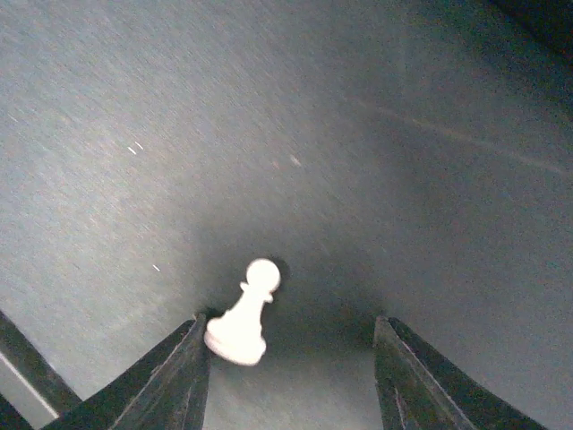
(1) How should I move — left/right, up/down — so the gripper aims at the tilted white pawn?
Solution: left 1.3 cm and up 0.7 cm
(2) Where along the depth axis is the tilted white pawn, counting from the camera?
Solution: 9.3 cm
